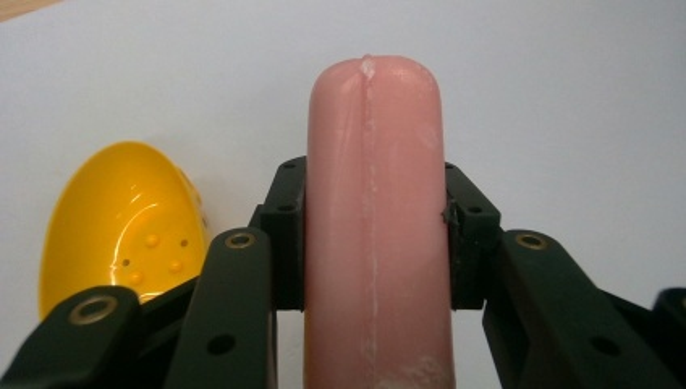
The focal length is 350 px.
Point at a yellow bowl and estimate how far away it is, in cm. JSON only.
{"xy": [127, 239], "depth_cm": 19.2}
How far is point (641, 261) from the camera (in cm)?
23.2
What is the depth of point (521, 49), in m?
0.29
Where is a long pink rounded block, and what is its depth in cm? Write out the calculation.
Location: (377, 279)
Edge pixels: (306, 222), (442, 222)
Apparent size = 442 - 306 = 136 px
Real size ≈ 3.1 cm
Depth = focal length × real size / apparent size = 350 × 3.1 / 136 = 8.0 cm
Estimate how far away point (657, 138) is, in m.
0.27
